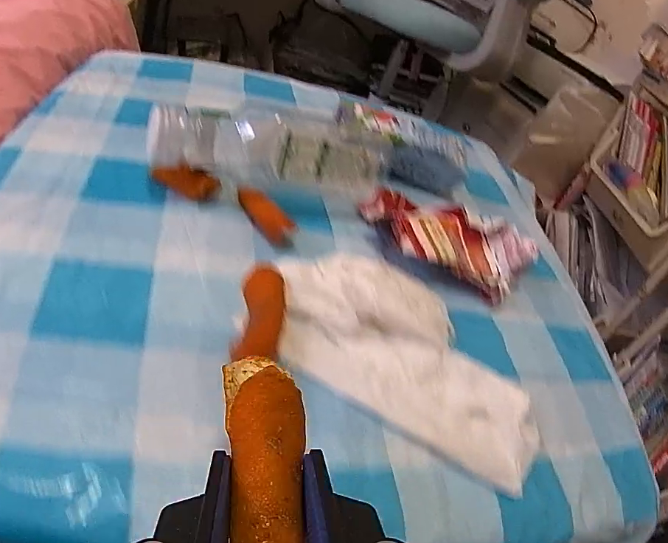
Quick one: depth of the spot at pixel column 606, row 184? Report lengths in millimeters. 832 mm
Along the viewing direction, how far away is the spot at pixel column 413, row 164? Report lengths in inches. 15.2 in
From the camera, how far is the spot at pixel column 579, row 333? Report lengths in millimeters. 338 mm
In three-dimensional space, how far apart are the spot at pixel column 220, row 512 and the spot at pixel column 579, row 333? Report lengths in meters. 0.342 m
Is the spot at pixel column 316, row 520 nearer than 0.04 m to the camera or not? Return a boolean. false
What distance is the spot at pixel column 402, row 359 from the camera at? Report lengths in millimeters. 234 mm
